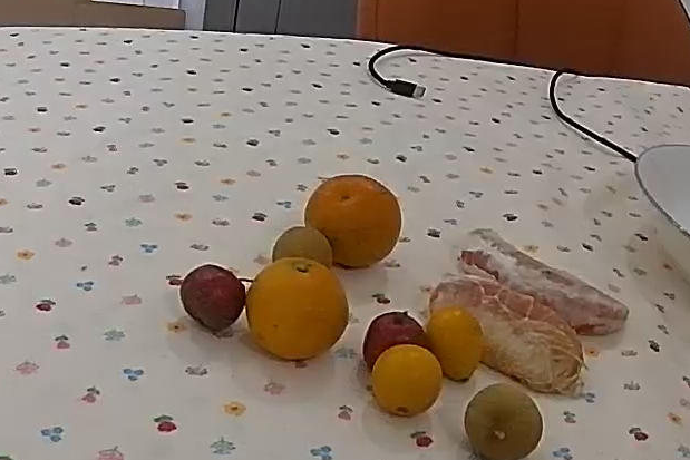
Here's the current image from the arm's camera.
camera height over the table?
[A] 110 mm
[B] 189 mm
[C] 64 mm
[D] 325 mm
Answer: [B]
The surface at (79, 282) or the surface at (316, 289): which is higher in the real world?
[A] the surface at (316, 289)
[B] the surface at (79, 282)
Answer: [A]
